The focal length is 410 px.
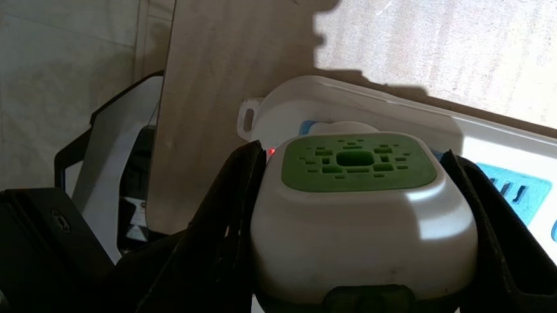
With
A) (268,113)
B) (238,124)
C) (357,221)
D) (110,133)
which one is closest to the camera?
(357,221)

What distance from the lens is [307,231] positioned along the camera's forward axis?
0.08 metres

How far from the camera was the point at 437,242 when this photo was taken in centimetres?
7.5

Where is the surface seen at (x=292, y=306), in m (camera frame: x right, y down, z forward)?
(0.003, 0.030, 0.080)

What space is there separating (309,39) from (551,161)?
11.8cm

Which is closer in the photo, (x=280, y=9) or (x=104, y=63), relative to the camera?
(x=280, y=9)

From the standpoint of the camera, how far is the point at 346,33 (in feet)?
0.58

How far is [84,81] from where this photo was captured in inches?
42.93

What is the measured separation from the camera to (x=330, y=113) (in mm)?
159

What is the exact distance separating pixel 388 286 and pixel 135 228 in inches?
37.08

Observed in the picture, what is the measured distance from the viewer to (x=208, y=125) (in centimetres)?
19.9

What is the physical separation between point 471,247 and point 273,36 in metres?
0.13

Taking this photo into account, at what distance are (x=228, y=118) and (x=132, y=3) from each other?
92.7cm

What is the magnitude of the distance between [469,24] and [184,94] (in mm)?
130

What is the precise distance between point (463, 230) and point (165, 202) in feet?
0.55

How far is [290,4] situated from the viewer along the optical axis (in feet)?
0.58

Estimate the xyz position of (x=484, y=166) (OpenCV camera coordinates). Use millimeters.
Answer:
(88, 4, 167)

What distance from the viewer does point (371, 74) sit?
0.598ft

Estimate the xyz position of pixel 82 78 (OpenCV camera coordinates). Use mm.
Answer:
(-490, -195, 1088)

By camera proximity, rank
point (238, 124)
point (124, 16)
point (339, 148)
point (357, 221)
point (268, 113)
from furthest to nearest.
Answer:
point (124, 16)
point (238, 124)
point (268, 113)
point (339, 148)
point (357, 221)

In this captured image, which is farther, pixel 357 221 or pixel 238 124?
pixel 238 124

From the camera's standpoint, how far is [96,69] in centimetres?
107.5
